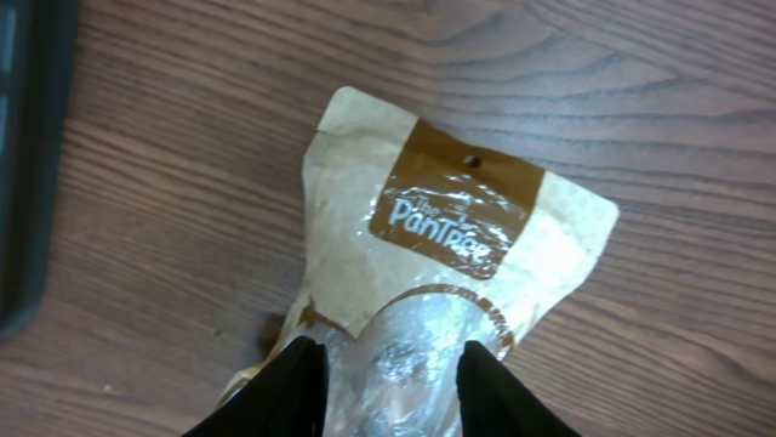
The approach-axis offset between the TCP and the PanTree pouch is 3.9in.
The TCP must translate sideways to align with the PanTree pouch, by 1.3in to the right.
